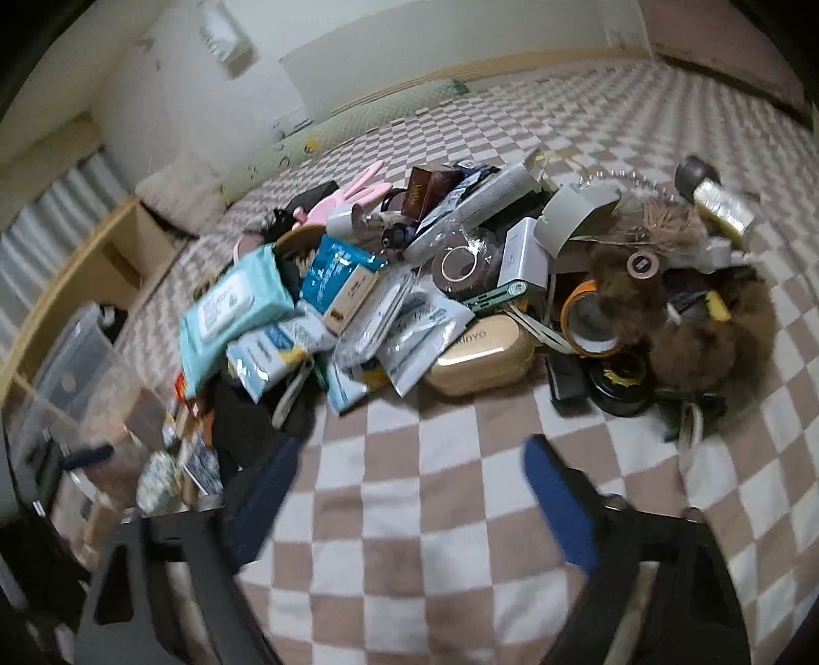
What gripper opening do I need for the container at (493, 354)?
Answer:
4.2 centimetres.
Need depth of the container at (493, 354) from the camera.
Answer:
18.2 centimetres.
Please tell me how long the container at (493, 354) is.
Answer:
6.1 centimetres.
